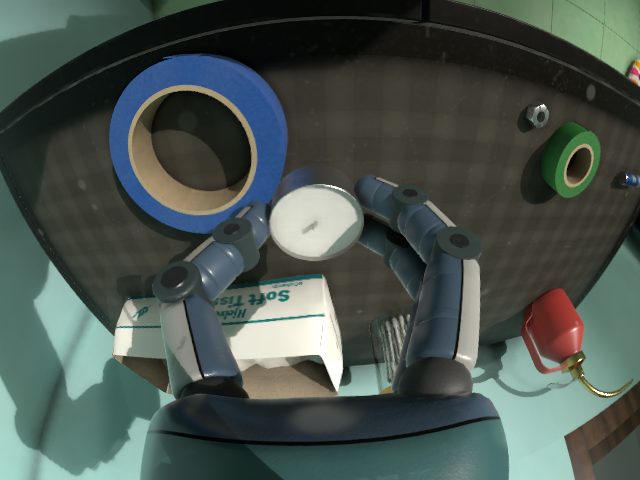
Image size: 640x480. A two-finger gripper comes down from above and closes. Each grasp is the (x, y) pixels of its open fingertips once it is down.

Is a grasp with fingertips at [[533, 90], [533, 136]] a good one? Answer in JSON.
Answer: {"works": true}

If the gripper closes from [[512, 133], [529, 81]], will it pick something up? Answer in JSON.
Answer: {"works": false, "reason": "slips"}

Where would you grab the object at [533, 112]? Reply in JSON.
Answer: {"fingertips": [[525, 138], [543, 89]]}

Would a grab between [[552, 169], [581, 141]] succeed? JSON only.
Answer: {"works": false, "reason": "too_narrow"}

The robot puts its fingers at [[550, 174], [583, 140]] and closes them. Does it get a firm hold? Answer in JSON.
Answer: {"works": false, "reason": "too_narrow"}

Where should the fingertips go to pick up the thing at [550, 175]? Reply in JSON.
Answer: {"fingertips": [[546, 197], [587, 115]]}

